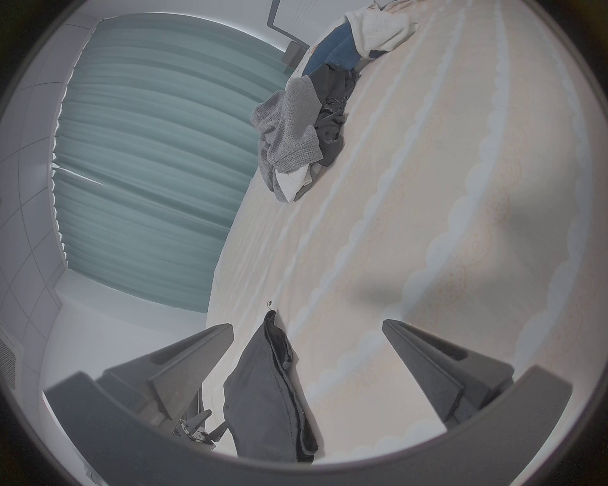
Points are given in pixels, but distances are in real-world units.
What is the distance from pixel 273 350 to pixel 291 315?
0.171 ft

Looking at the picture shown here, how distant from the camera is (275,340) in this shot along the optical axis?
19.6 centimetres

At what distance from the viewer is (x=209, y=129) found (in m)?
1.053

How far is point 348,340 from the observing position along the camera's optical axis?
12.6cm

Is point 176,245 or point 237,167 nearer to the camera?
point 237,167

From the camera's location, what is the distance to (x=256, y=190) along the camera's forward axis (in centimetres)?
75.1

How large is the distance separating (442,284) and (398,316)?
3.7 centimetres

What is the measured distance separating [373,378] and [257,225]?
18.77 inches

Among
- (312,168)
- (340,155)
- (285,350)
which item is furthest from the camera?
(312,168)

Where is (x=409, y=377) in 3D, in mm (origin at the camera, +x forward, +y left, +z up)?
(76, -68, -86)

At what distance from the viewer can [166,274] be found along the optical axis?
1691 mm

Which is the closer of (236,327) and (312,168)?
(312,168)

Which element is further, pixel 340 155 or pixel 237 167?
pixel 237 167

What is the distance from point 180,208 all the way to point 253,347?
165.3 cm

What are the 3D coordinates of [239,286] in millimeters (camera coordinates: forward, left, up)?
(471, 196, -132)

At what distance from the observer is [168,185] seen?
3.886ft

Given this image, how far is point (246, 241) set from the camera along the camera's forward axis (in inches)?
22.15

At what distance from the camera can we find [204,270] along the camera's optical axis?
6.019 ft

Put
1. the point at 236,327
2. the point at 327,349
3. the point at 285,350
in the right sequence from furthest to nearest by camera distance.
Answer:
the point at 236,327
the point at 285,350
the point at 327,349

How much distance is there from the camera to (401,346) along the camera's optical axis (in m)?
0.067

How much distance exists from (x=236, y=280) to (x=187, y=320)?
92.58 inches

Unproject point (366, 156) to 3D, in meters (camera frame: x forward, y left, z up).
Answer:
(0.173, -0.074, 0.104)

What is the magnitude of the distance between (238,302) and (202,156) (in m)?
1.344
